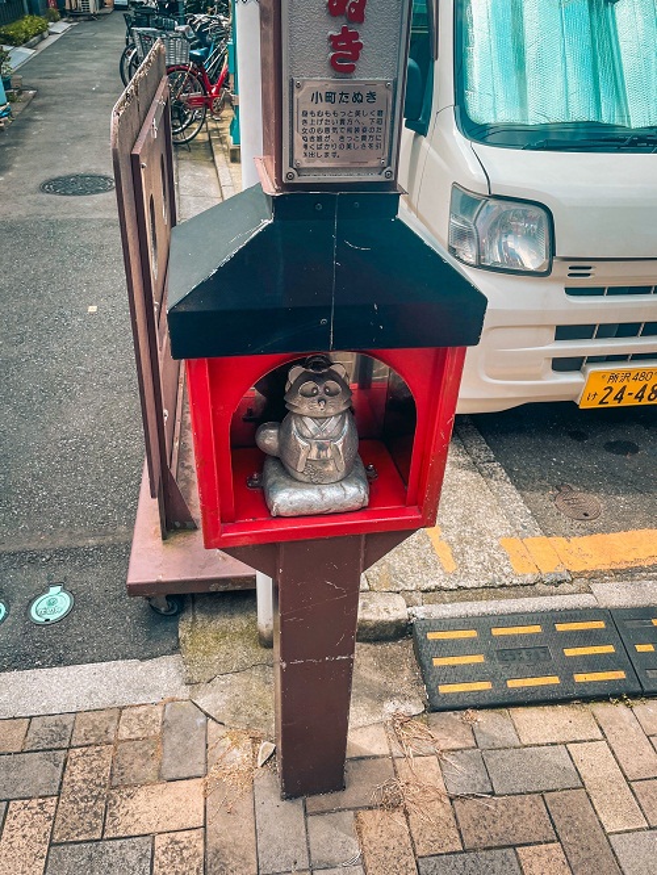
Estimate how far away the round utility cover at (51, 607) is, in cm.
299.6
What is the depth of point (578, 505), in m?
3.553
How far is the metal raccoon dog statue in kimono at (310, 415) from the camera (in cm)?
168.2
